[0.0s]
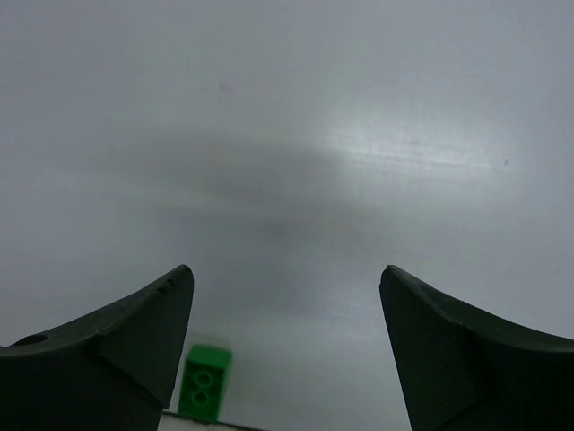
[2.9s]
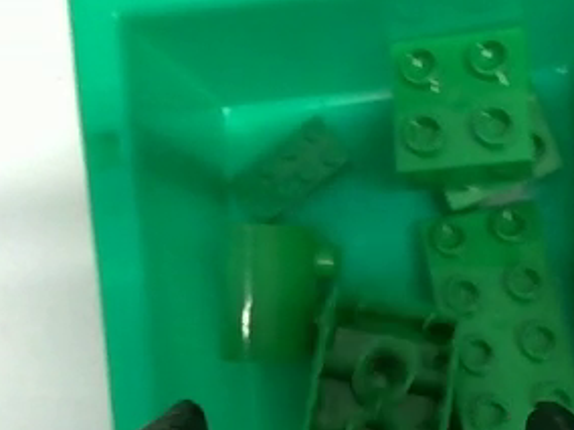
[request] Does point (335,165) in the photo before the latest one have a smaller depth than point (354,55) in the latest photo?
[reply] No
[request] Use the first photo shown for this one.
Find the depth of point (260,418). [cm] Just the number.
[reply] 27.9
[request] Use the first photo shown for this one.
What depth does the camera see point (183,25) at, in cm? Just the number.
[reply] 23.9
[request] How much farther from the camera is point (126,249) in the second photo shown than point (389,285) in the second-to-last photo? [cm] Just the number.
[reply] 2.3
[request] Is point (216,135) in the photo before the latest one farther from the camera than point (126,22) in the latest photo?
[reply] Yes
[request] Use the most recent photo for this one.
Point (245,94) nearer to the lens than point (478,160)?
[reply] No
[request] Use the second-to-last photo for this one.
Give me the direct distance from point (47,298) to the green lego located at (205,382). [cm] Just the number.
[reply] 14.6
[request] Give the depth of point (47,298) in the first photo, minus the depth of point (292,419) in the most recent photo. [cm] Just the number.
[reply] 5.9
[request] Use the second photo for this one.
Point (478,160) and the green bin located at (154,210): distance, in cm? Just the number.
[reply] 7.2
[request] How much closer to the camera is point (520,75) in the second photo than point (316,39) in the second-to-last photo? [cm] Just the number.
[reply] 5.5
